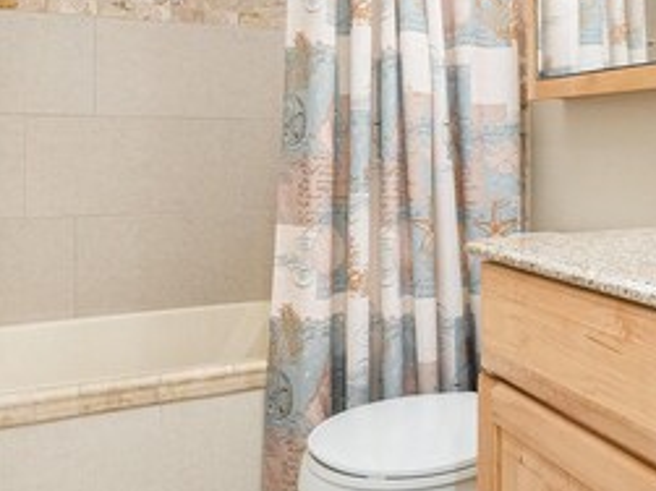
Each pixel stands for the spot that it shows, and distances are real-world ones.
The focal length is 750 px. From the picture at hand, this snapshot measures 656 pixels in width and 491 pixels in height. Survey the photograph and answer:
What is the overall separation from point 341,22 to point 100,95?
1.11 metres

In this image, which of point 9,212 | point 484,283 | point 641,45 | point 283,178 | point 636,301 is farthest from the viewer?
point 9,212

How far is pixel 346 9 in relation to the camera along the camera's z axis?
1819mm

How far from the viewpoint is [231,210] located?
9.16 ft

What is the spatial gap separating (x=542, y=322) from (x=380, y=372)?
95cm

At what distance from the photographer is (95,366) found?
2.65 m

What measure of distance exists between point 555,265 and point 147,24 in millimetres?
2064

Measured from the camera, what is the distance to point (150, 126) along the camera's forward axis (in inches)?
106

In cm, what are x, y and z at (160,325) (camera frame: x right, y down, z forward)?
(-51, 24, 271)

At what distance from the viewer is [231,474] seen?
6.46 ft

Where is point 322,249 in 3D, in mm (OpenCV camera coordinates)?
(2, 4, 1819)

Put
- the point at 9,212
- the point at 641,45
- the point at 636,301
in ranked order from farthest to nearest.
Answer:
1. the point at 9,212
2. the point at 641,45
3. the point at 636,301

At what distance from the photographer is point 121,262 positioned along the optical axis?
8.87 ft

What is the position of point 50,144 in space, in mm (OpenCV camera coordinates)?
(-838, -335, 2607)

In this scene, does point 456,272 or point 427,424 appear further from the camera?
point 456,272

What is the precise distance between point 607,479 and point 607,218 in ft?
3.16

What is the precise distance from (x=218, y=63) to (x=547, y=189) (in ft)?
4.37

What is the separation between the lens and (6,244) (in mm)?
2602

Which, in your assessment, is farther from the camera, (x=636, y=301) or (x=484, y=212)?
(x=484, y=212)

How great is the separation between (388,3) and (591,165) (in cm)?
64

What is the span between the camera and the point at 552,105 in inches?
75.0

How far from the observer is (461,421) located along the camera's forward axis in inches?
63.3

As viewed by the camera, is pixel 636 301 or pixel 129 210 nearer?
pixel 636 301
